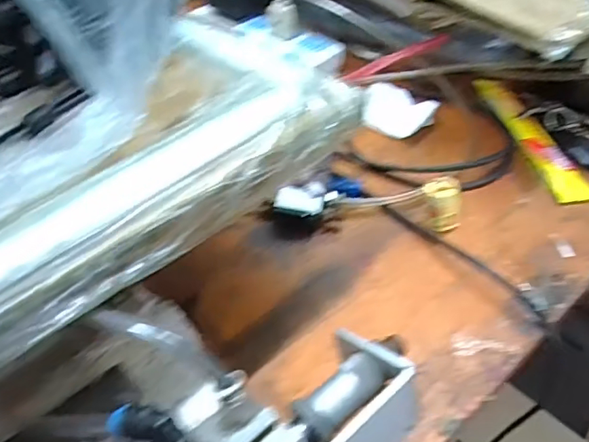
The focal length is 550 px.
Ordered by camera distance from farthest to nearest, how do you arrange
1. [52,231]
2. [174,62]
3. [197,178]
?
[174,62] > [197,178] > [52,231]

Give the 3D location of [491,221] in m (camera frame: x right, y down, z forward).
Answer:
(0.168, 0.001, 0.459)

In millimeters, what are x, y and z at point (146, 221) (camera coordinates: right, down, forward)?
(-70, 0, 262)

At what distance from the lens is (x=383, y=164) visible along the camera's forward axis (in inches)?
20.29

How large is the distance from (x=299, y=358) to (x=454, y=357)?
10.6 centimetres

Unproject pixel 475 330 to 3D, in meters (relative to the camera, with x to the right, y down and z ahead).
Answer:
(0.128, 0.078, 0.383)

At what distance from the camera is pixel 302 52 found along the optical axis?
0.622 meters

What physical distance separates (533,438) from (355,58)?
623mm

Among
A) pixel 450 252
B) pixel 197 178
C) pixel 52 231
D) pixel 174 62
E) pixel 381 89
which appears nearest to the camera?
pixel 52 231

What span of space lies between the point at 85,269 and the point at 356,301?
0.213 meters

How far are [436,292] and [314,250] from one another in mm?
101

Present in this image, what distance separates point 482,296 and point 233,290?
0.186 metres

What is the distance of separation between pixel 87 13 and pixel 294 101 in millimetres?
121

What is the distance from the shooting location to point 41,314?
0.764 feet

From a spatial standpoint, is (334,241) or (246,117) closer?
(246,117)

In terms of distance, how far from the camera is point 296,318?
39.4 cm

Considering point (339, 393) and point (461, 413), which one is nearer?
point (339, 393)

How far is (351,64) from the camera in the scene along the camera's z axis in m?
0.680

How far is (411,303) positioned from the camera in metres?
0.399

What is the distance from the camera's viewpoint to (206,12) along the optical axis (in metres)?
0.663

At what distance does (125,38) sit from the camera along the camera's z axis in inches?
11.62

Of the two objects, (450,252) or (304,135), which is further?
(450,252)

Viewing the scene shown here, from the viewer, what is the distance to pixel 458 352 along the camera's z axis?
1.215ft
